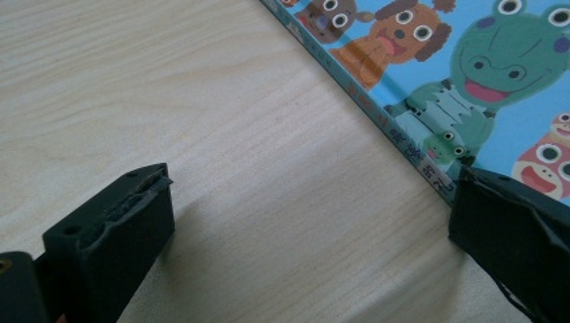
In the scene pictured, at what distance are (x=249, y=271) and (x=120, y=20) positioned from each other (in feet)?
0.449

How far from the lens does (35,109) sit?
0.398 ft

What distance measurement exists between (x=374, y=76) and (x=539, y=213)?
7.6 cm

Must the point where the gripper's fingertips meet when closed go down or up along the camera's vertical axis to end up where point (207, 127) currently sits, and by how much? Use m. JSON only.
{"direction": "up", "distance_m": 0.021}

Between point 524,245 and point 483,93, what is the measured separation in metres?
0.058

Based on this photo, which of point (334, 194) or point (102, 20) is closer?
point (334, 194)

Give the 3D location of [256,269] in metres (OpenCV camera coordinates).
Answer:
(-0.009, 0.035, 0.094)

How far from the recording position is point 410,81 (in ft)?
0.362

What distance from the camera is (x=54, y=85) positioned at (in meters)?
0.127

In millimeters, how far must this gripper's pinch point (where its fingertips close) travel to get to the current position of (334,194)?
13

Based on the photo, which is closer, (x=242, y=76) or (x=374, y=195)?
(x=374, y=195)

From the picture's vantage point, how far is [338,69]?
12.4 cm

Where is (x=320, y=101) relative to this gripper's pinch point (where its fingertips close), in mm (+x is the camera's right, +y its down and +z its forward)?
(5, -33, 9)

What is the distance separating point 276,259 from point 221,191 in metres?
0.031

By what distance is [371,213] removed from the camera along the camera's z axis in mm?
101

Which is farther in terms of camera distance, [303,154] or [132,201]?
[303,154]

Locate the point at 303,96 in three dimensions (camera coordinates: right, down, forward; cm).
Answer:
(0.8, -2.8, 12.3)

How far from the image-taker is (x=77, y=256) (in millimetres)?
53

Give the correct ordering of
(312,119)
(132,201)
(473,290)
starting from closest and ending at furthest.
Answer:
(132,201) → (473,290) → (312,119)

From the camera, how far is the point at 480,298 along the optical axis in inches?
3.52

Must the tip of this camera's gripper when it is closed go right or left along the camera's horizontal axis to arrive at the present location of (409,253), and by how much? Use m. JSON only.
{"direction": "right", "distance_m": 0.031}

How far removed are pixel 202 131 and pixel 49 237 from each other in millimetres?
69

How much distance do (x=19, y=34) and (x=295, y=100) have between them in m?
0.139

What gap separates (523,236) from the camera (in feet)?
0.210

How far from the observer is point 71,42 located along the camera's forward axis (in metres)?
0.138

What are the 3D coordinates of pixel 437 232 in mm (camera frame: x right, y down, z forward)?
(52, 24, 98)

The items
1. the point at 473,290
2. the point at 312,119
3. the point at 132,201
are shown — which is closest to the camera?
the point at 132,201
